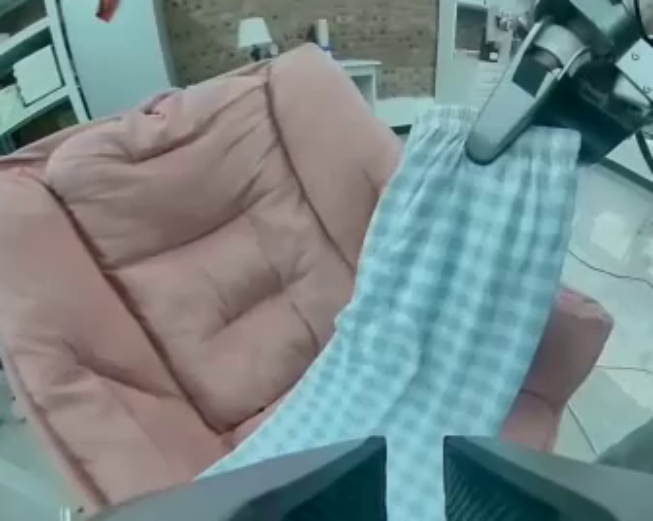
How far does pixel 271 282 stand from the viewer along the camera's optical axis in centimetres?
54.4

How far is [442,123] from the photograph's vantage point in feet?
0.68

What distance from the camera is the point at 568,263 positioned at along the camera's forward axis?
1146 millimetres

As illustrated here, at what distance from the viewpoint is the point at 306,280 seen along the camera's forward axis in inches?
21.54

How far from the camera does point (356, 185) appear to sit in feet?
1.68

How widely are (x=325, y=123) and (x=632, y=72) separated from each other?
462 millimetres

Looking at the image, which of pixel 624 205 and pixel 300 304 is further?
pixel 624 205

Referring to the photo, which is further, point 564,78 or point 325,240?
point 325,240

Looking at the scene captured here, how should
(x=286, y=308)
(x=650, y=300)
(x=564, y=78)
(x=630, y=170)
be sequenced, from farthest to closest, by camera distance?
(x=630, y=170)
(x=650, y=300)
(x=286, y=308)
(x=564, y=78)

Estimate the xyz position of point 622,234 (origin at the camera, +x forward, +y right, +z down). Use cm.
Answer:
(124.4, 180.3, -22.3)

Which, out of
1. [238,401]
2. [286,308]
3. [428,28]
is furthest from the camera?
[428,28]

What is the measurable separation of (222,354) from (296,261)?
0.662 ft

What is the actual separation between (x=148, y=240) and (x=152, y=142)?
0.472ft

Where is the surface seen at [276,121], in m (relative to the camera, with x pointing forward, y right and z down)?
(0.548, -0.100, -0.258)

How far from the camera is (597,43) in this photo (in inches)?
4.48

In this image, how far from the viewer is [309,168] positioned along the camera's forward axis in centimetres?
54.4

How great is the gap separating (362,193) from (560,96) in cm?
36.6

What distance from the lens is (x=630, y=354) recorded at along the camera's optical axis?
0.70 m

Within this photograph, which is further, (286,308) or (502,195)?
(286,308)

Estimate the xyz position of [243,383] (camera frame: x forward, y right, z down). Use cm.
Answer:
(46.9, -14.2, 19.7)

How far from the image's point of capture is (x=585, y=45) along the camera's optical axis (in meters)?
0.12

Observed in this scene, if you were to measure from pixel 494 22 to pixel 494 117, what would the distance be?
128.43 inches

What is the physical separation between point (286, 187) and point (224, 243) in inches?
5.87
